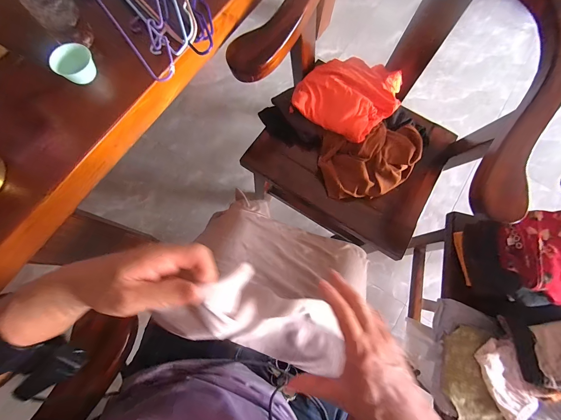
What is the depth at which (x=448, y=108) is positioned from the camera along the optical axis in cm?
130.4

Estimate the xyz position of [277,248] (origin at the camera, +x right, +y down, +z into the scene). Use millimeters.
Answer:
(-6, 81, 576)

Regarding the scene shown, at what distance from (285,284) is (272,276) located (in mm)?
31

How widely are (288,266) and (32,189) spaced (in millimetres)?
450

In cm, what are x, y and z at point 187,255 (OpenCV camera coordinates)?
(-8.9, 4.4, 26.1)

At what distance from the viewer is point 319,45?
1.353 metres

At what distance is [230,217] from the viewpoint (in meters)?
0.582

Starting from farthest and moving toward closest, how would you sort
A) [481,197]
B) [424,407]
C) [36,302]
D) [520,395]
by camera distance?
[520,395], [481,197], [424,407], [36,302]

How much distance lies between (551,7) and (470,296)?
58.3 centimetres

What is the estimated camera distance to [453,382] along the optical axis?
0.585 m

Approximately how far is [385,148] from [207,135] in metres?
0.761

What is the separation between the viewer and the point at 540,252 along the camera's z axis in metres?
0.503

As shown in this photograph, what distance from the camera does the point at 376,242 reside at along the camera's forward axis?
0.724 metres

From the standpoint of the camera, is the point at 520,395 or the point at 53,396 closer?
the point at 53,396

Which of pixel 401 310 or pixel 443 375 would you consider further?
pixel 401 310

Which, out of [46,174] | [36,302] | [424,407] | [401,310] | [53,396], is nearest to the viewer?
[36,302]

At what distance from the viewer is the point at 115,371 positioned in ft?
1.312

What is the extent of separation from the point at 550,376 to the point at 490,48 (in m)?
1.669

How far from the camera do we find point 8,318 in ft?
0.840

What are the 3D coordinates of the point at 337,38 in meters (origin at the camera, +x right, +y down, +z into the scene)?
(0.291, -0.878, 1.393)

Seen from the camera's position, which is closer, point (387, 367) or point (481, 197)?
point (387, 367)

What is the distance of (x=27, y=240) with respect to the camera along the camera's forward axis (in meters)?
0.398

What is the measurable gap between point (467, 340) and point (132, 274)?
679 mm
